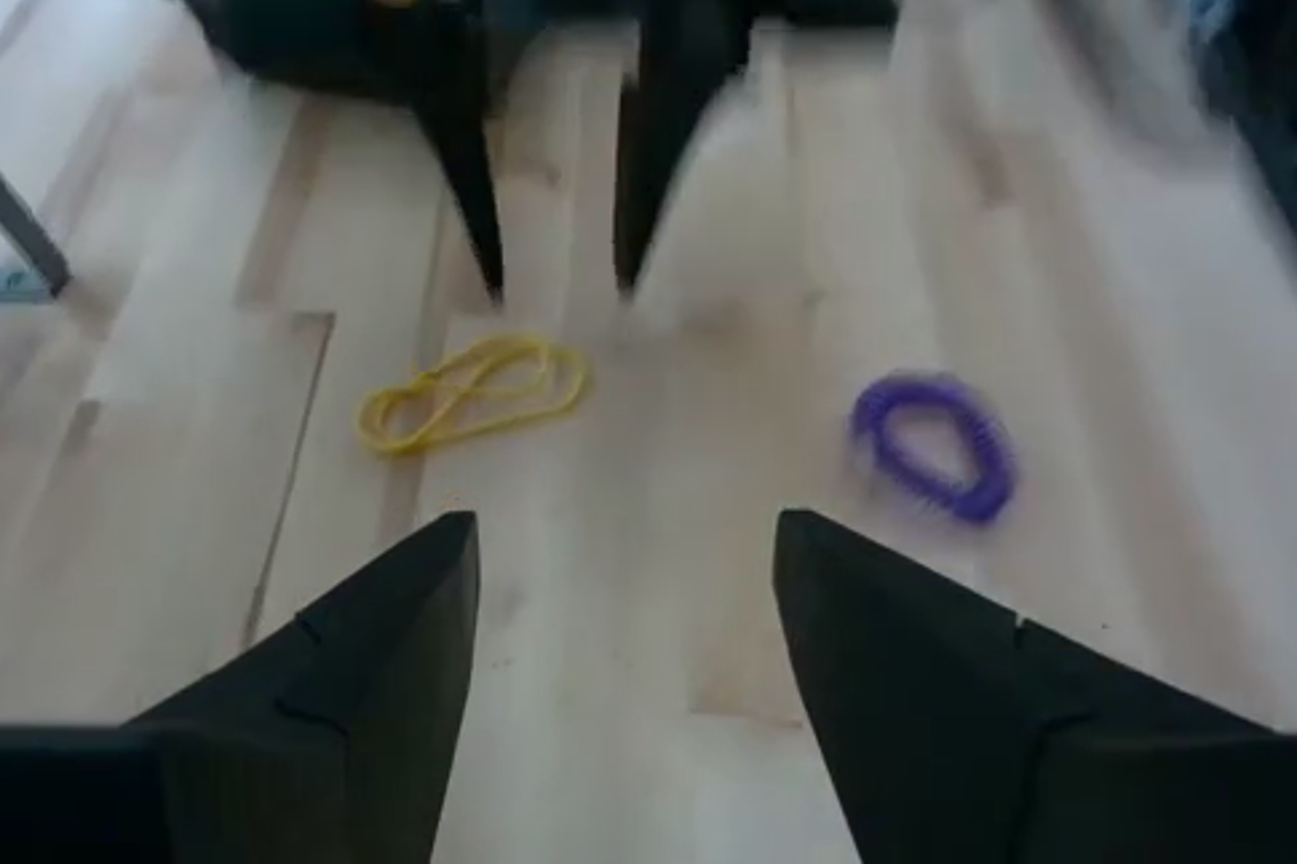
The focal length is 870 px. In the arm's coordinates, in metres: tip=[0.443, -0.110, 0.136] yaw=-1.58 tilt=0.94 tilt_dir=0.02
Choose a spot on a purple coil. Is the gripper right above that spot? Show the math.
Purple coil: pixel (977, 498)
Where the gripper would land: (616, 768)
Gap right in the image ≈ 0.112 m
Gap up in the image ≈ 0.073 m
Image right, in the arm's axes = (cos(yaw), sin(yaw)) = (cos(-1.58), sin(-1.58)) = (-0.009, -1.000)
Image up, in the arm's axes = (-sin(yaw), cos(yaw)) = (1.000, -0.009)
Move = gap right × image right + gap up × image up = 0.112 × (-0.009, -1.000) + 0.073 × (1.000, -0.009) = (0.072, -0.113) m
Target = tip + move = (0.443, -0.110) + (0.072, -0.113) = (0.515, -0.223) m
Distance to move = √(0.072² + (-0.113)²) = 0.134 m
Lined up (within 0.02 m)? 0.134 ≥ 0.02, so no
